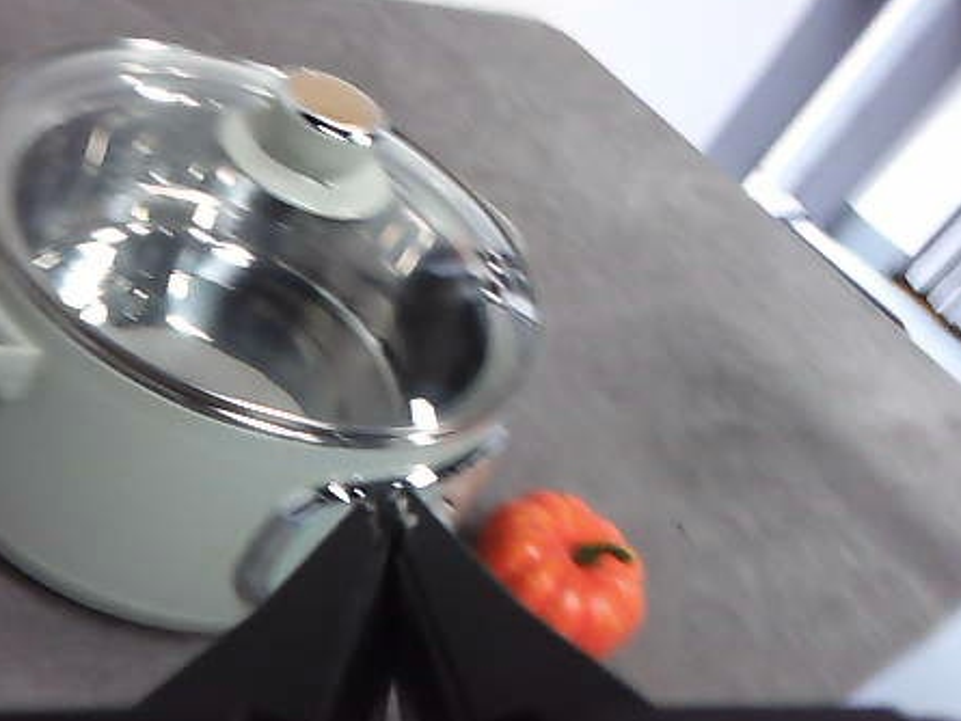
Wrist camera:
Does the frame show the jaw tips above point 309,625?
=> yes
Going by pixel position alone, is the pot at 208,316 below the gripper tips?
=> no
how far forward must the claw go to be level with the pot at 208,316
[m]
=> 0.367 meters
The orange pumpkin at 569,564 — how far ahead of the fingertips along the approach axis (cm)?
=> 27.1 centimeters
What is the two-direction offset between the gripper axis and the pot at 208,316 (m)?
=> left: 0.095 meters, then down: 0.105 meters
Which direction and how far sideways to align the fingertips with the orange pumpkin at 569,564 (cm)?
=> right: 8.3 centimeters
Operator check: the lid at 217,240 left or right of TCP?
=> left
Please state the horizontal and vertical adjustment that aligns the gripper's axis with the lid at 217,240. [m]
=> left: 0.086 meters, then down: 0.060 meters
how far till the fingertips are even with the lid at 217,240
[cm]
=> 35.6 centimeters
